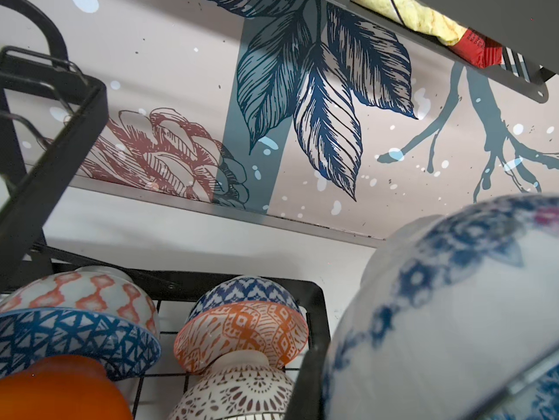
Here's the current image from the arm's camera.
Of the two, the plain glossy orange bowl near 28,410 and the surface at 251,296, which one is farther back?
the surface at 251,296

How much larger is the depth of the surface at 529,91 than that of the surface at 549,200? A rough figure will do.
0.15 m

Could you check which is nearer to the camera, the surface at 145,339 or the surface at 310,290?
the surface at 145,339

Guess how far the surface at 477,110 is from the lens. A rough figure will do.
0.37 m

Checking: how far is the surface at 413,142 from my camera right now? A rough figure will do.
0.41 m

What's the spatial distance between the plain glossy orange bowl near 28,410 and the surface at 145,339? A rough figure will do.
0.07 m

